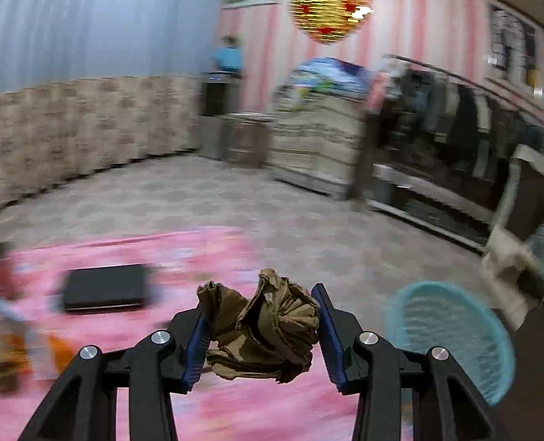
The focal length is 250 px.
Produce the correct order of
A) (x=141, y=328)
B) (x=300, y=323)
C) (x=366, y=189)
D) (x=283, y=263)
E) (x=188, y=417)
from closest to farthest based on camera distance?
1. (x=300, y=323)
2. (x=188, y=417)
3. (x=141, y=328)
4. (x=283, y=263)
5. (x=366, y=189)

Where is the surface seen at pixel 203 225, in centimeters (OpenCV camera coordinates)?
(-39.7, 3.0, 142.1)

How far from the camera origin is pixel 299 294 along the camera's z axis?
10.6 centimetres

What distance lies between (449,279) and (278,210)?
4.157ft

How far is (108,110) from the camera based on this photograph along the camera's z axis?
1844mm

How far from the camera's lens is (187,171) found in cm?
231.8

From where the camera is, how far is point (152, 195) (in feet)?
5.652

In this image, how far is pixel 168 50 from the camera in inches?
81.04

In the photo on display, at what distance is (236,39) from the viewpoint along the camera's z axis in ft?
7.755

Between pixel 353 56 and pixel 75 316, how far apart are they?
2.659 m

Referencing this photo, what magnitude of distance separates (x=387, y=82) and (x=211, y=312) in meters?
1.999

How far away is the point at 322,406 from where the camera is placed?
0.197 m

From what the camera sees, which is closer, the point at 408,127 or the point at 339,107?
the point at 408,127

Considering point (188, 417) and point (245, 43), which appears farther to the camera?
point (245, 43)

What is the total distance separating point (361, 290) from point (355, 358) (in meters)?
1.139

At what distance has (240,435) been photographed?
15.4 cm

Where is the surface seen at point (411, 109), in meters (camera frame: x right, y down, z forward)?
(1.015, -0.814, 1.488)

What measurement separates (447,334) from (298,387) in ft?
1.159

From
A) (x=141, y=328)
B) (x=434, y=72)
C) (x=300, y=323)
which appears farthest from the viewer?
(x=434, y=72)

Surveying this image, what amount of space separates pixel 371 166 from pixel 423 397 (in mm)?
2251

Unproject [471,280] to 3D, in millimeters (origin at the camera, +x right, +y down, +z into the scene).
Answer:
(1360, 389, 1260)

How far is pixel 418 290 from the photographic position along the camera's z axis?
354 millimetres

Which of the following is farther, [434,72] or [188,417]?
[434,72]
